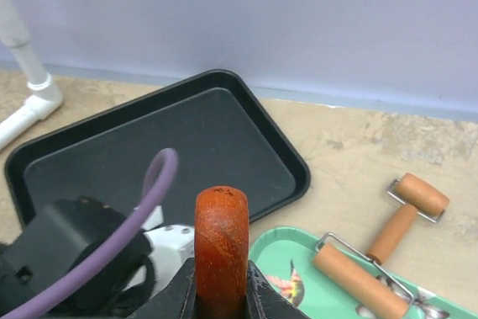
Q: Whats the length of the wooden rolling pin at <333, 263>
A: 4.2 inches, roughly.
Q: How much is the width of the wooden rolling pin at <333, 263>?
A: Around 1.2 inches across.
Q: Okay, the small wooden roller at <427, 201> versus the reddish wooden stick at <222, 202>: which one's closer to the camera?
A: That would be the reddish wooden stick.
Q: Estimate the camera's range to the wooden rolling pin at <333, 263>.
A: Maybe 15.6 inches.
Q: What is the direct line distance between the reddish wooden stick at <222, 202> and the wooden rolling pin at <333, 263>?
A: Roughly 12.7 inches in a straight line.
